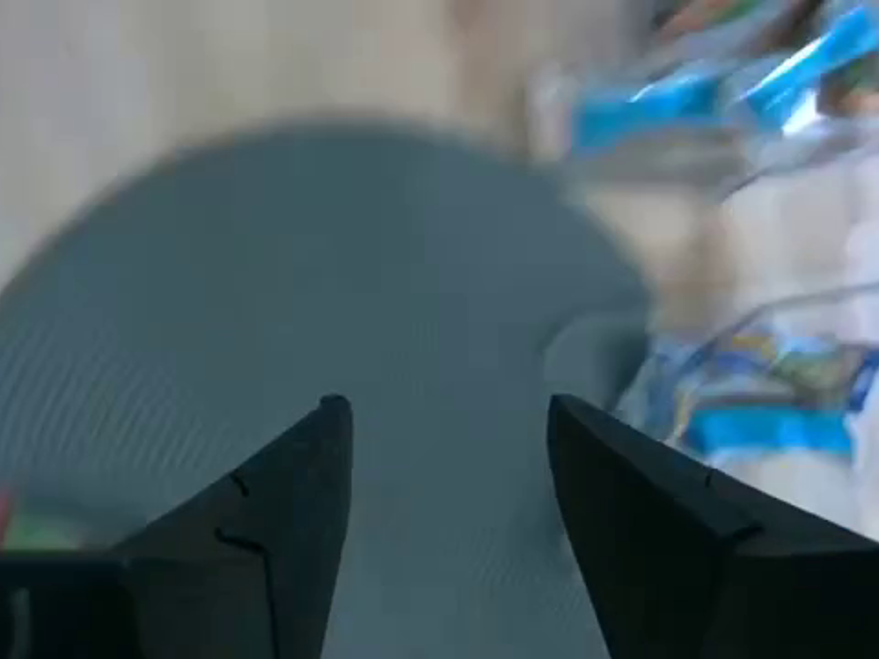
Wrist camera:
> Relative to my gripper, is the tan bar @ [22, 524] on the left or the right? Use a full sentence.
Relative to the end effector, the tan bar @ [22, 524] falls on the left.
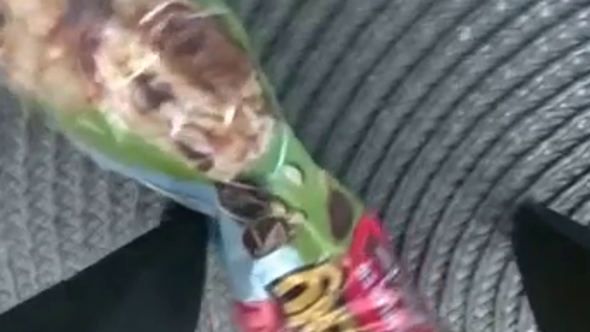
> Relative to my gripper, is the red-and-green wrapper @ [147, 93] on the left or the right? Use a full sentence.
Relative to the end effector, the red-and-green wrapper @ [147, 93] falls on the left.
